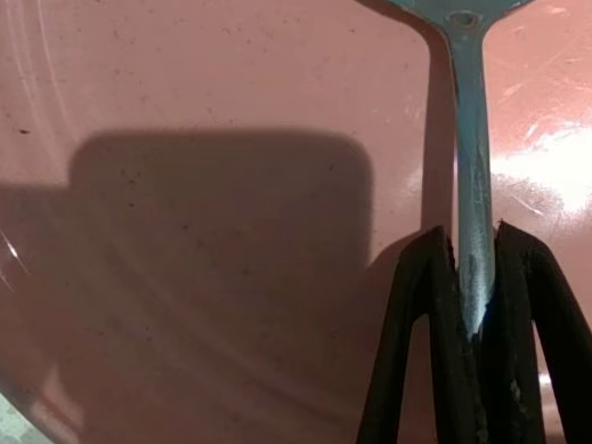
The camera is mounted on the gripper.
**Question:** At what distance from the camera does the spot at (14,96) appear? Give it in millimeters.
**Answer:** Somewhere near 139 millimeters.

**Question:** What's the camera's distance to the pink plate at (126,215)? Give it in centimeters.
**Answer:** Estimated at 14.0 centimeters.

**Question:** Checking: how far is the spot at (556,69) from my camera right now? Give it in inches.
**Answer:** Somewhere near 5.3 inches.

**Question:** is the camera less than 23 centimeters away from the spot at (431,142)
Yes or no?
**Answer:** Yes

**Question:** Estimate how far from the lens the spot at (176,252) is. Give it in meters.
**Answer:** About 0.139 meters from the camera.

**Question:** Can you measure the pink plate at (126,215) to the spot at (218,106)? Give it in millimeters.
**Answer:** I'd say 26 millimeters.

